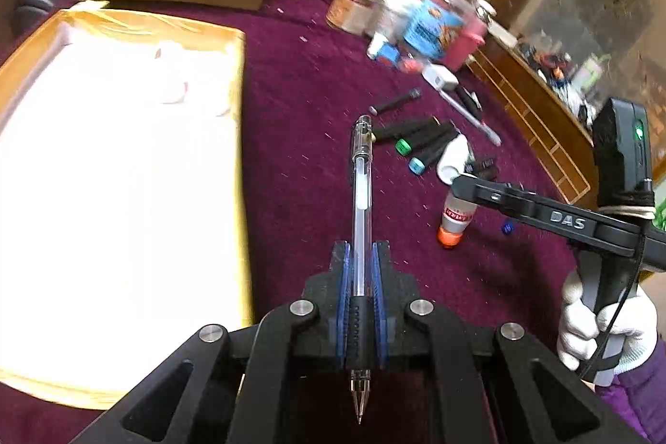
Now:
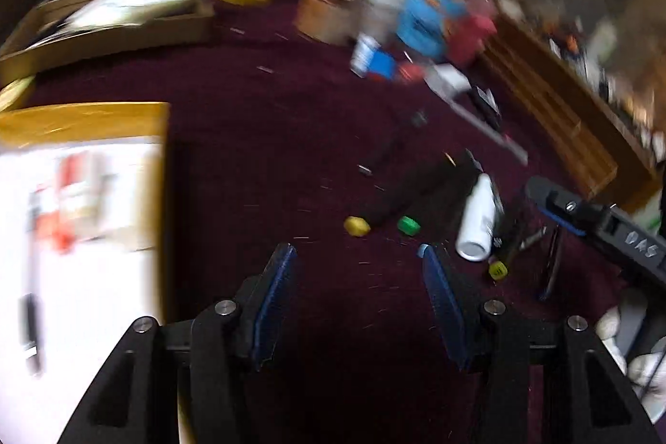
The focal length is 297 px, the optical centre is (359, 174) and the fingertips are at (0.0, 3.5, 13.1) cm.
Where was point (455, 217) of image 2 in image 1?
[438, 151]
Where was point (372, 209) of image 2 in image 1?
[376, 132]
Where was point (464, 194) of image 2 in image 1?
[445, 140]
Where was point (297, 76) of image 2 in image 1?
[325, 48]
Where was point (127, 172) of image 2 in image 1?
[208, 70]
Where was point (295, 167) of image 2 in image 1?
[322, 98]
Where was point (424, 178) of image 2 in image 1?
[417, 123]
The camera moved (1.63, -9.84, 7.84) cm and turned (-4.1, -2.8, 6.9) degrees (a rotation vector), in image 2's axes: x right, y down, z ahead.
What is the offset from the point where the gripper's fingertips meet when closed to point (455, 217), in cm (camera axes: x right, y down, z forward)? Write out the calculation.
Same point in image 1: (438, 151)
Lens distortion: small
With the camera's turn undone = (438, 151) rotated by (4.1, 2.8, -6.9) degrees = (450, 119)
Parallax in y = 119 - 217 = -98 px
Pixels from centre = 119 - 174 = -55 px
Depth = (focal length × move down - pixels from centre × move ahead) / parallax = (297 × (-9.84) - (-55) × 7.84) / (-98) = (-2922.48 - (-431.2)) / (-98) = -2491.28 / (-98) = 25.4 cm
Right of the camera ≈ 8.6 cm
Down from the camera ≈ 3.9 cm
Offset = (right, down, depth) - fingertips = (8.6, 3.9, 25.4) - (0.0, 3.5, 13.1) = (8.6, 0.4, 12.3) cm
Between the fingers? no
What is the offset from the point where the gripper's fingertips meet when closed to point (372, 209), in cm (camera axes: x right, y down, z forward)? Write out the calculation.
Same point in image 1: (376, 132)
Lens distortion: small
With the camera's turn undone = (376, 132) rotated by (4.1, 2.8, -6.9) degrees = (384, 107)
Parallax in y = 107 - 209 = -102 px
Pixels from centre = 107 - 174 = -67 px
Depth = (focal length × move down - pixels from centre × move ahead) / parallax = (297 × (-9.84) - (-67) × 7.84) / (-102) = (-2922.48 - (-525.28)) / (-102) = -2397.2 / (-102) = 23.5 cm
Right of the camera = (x - centre x) × depth / focal length = (372 - 359) × 23.5 / 297 = 1.0 cm
Down from the camera = (y - centre y) × depth / focal length = (209 - 174) × 23.5 / 297 = 2.8 cm
Offset = (right, down, depth) - fingertips = (1.0, 2.8, 23.5) - (0.0, 3.5, 13.1) = (1.0, -0.7, 10.4) cm
Between the fingers? no
